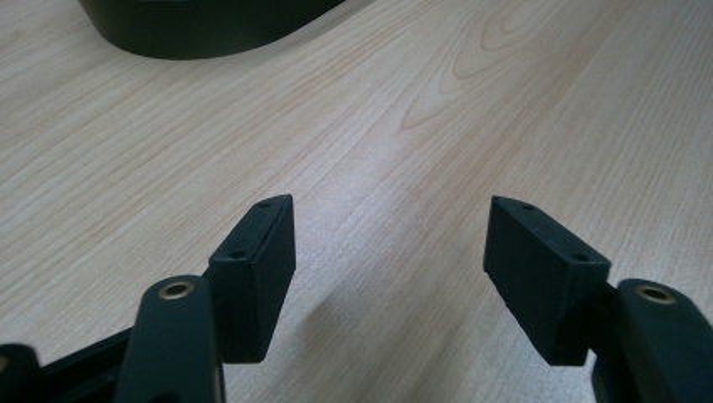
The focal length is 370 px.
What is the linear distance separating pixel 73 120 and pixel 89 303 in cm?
9.8

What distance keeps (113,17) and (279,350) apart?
0.605 feet

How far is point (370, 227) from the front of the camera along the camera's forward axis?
0.14 m

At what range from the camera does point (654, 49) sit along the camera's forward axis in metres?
0.19

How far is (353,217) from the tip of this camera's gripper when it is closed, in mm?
26

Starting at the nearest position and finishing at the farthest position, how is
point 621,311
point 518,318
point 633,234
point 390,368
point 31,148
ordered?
point 621,311, point 518,318, point 390,368, point 633,234, point 31,148

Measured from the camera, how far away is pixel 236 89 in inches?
7.10

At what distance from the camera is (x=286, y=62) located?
0.19m

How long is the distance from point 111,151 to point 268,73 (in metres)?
0.08

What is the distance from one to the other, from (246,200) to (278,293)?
0.07 metres

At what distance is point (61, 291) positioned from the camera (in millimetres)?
122

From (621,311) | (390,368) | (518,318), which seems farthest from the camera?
(390,368)

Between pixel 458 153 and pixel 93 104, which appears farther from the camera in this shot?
pixel 93 104

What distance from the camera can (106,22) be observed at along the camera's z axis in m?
0.19

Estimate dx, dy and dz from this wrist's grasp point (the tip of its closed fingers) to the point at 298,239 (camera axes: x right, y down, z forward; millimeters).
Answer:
(-31, 6, 19)

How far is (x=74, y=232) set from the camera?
0.14m

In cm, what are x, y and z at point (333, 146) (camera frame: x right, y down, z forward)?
(-1.0, -2.4, 15.8)

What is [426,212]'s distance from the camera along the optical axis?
0.14 m

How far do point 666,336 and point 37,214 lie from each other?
19.0 centimetres

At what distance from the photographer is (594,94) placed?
173 millimetres

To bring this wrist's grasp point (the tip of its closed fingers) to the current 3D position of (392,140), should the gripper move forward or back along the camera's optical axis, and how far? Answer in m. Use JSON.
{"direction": "forward", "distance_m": 0.046}

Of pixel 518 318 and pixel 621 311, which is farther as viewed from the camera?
pixel 518 318

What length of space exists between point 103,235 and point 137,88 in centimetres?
8.6

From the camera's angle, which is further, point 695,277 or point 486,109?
point 486,109

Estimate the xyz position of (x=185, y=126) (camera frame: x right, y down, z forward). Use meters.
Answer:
(-0.078, -0.034, 0.166)

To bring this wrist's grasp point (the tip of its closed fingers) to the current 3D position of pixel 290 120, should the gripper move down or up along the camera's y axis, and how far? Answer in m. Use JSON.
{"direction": "up", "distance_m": 0.045}

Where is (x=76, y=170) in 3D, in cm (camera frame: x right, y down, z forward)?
(-11.8, -1.3, 15.2)
